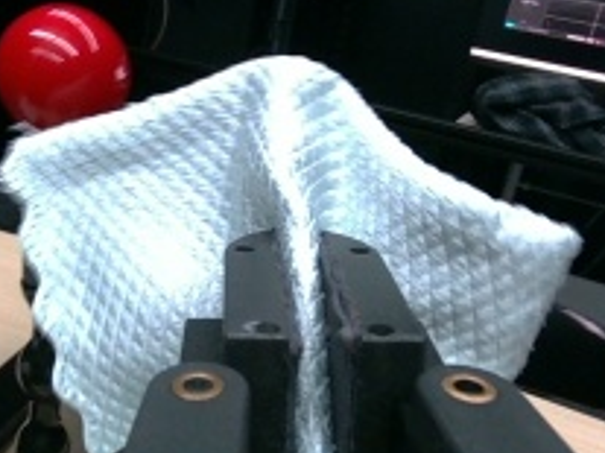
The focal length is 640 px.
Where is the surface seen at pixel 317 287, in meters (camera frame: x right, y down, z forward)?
(0.002, 0.009, 0.093)

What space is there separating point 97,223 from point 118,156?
13 mm

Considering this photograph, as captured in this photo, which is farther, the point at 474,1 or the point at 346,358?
the point at 474,1

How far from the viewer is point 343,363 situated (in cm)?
7.7

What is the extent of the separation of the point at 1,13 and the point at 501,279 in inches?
56.52

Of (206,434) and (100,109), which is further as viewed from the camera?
(100,109)

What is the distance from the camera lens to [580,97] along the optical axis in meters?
1.197

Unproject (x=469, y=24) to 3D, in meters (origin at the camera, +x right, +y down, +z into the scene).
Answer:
(0.374, -0.459, 1.503)

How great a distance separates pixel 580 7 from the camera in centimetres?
149.5

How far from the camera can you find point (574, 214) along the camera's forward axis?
1775mm

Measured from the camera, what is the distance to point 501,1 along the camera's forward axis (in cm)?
151.9

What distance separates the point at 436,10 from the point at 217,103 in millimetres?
1573

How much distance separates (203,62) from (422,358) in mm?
1376

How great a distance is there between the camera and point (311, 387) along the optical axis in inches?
3.31

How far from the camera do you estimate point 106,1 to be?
4.471 ft

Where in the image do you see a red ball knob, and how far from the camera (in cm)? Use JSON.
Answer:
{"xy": [59, 65], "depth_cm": 13.3}

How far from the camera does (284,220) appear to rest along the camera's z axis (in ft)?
0.319

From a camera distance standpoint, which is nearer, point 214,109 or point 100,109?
point 214,109
